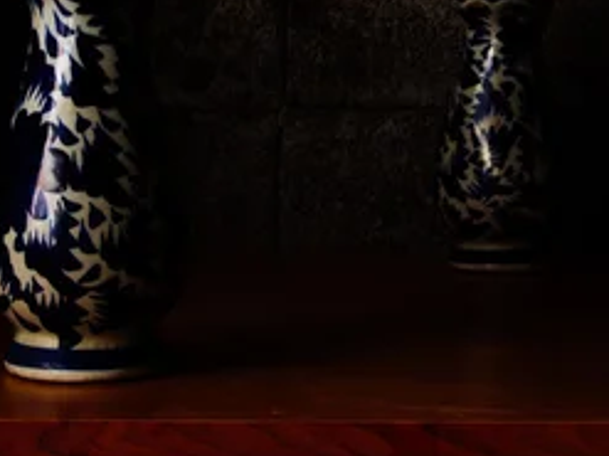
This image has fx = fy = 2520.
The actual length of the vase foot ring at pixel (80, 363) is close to 8 centimeters.
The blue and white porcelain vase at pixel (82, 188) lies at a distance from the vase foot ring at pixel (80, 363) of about 10 centimeters.
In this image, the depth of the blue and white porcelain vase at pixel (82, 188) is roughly 133 centimeters.
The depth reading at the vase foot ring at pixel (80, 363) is 135 centimeters.
